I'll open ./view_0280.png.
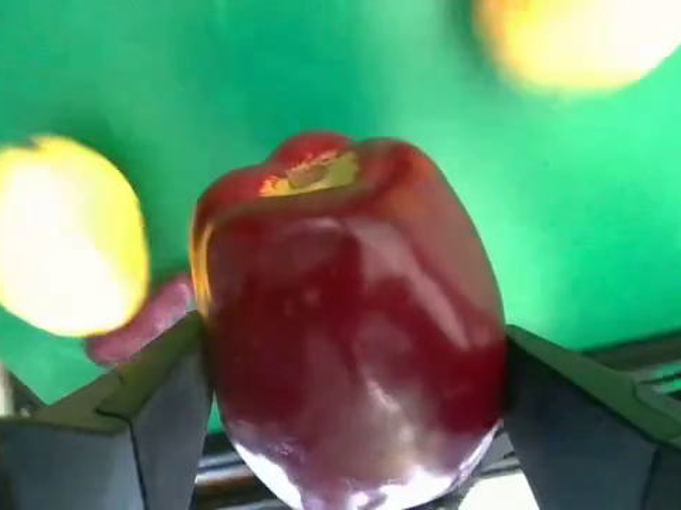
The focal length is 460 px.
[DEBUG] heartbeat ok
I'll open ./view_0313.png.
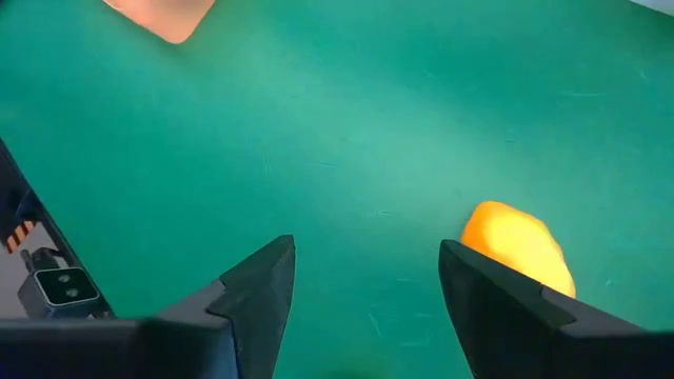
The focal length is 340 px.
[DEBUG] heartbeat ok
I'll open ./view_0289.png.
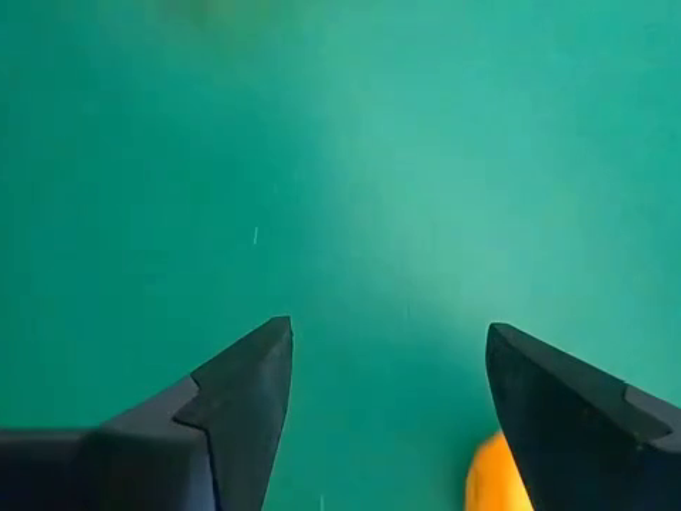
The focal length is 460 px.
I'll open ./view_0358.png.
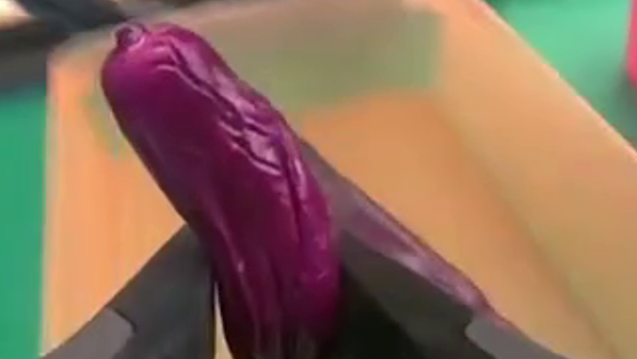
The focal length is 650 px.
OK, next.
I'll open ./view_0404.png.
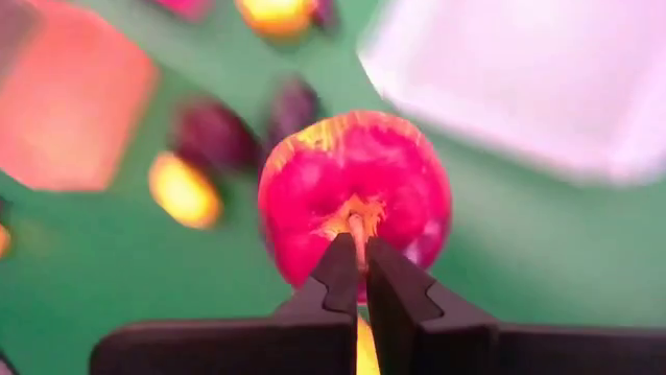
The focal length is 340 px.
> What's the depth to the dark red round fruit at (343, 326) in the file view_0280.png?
Around 7.5 centimetres
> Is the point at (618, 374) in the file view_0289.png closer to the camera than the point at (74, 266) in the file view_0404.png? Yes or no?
Yes
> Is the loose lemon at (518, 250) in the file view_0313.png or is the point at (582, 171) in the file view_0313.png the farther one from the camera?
The point at (582, 171) in the file view_0313.png
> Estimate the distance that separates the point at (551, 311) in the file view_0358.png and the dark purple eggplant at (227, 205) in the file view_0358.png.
Around 19.3 centimetres
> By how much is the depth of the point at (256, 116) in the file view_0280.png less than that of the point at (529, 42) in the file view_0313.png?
9.6 centimetres
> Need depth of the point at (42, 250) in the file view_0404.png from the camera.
Around 42.1 centimetres
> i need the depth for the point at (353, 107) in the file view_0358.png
Around 34.3 centimetres
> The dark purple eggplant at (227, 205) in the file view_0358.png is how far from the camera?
Around 8.6 centimetres
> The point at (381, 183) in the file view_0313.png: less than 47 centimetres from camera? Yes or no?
Yes
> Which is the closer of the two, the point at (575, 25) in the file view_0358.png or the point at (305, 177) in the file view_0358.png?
The point at (305, 177) in the file view_0358.png
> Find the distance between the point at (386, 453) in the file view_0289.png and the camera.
Around 24.7 centimetres
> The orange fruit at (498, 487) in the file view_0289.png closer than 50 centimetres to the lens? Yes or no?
Yes
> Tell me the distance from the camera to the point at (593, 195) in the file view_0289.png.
Around 25.1 centimetres
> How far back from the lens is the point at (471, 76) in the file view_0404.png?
Around 28.5 centimetres
